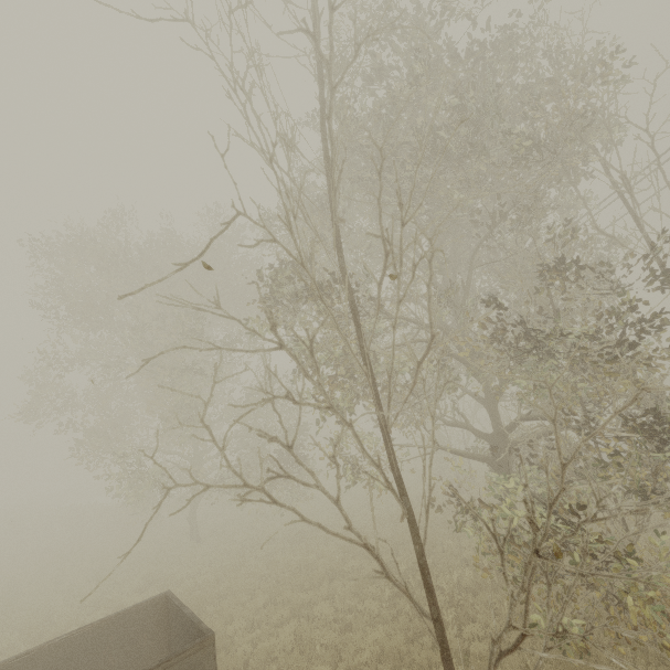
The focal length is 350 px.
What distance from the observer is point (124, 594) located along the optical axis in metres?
14.2

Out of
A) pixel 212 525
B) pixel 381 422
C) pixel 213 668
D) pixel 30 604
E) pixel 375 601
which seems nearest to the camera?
pixel 381 422

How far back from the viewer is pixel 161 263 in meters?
19.6

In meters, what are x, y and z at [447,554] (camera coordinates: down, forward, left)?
(7.48, 12.14, -3.83)

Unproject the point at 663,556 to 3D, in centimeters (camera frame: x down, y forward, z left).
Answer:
(388, 623, -576)

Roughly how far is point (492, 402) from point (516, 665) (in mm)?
6225

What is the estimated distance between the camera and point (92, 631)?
7068 millimetres

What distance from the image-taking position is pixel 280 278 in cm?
964

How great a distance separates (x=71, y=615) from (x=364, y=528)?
11417 mm

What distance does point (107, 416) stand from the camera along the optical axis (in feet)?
61.1

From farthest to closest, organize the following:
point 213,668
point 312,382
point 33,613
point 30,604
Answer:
point 30,604 → point 33,613 → point 213,668 → point 312,382

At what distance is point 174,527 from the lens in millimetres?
23355

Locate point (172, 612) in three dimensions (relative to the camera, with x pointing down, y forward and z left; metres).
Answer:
(5.82, 7.52, 3.41)

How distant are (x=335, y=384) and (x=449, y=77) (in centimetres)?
891

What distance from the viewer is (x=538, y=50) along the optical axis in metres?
10.3

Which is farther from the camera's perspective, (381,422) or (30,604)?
(30,604)

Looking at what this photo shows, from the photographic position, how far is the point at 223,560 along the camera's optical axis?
16006 millimetres

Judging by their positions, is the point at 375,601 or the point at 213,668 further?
the point at 375,601

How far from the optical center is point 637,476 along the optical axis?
6146 mm

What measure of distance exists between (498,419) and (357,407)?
25834 mm

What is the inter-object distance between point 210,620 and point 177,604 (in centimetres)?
415

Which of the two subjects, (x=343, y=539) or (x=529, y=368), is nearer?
(x=343, y=539)

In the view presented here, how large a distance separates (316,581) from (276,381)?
9.40m
